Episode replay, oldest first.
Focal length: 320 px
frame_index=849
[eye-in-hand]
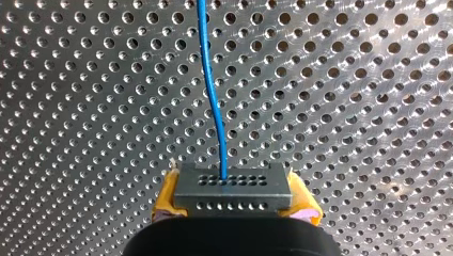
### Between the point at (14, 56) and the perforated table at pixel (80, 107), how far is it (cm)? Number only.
6.9

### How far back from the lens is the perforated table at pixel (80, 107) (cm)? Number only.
30.3

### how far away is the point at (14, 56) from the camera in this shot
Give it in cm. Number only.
28.3

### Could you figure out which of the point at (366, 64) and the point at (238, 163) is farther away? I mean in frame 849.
point at (238, 163)

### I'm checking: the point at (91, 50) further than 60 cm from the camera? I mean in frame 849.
No

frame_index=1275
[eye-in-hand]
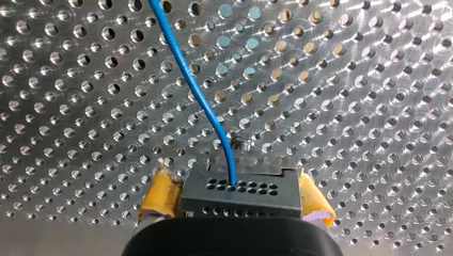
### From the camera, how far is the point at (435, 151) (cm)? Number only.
25.6

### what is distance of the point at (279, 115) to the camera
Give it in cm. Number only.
24.7

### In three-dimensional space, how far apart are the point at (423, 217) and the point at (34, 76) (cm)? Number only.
34.0

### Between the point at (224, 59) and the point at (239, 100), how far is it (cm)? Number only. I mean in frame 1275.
3.2

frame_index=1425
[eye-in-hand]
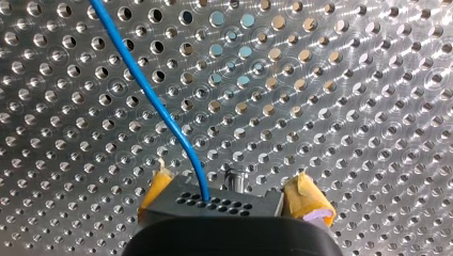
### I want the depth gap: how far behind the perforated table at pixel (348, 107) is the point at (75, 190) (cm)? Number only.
4.3

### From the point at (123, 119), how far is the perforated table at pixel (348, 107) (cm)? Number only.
16.6

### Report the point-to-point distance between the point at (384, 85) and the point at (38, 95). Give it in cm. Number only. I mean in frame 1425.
24.8

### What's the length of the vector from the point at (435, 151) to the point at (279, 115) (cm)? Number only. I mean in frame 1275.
12.8

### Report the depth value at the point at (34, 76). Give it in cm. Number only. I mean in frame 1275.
24.2

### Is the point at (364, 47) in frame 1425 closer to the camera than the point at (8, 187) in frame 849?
Yes

